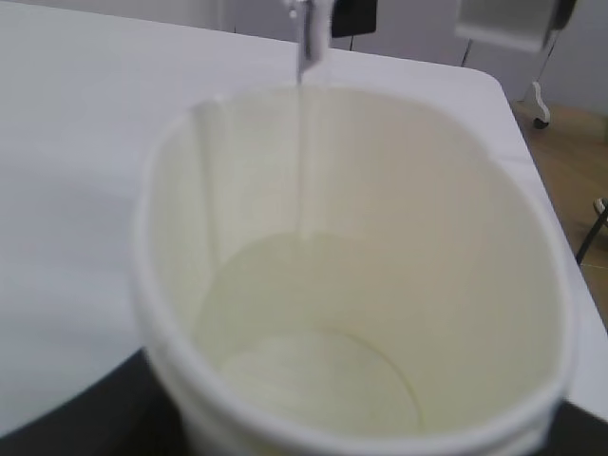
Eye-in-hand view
range to point (x=4, y=230) - 25.1 cm.
point (x=83, y=54) depth value - 41.5 cm.
distance point (x=83, y=54) to point (x=4, y=230) - 22.4 cm.
depth to point (x=109, y=305) - 22.2 cm.
less depth (point (x=20, y=410) vs point (x=552, y=61)) - Point (x=20, y=410).
point (x=567, y=199) camera depth - 145.8 cm.
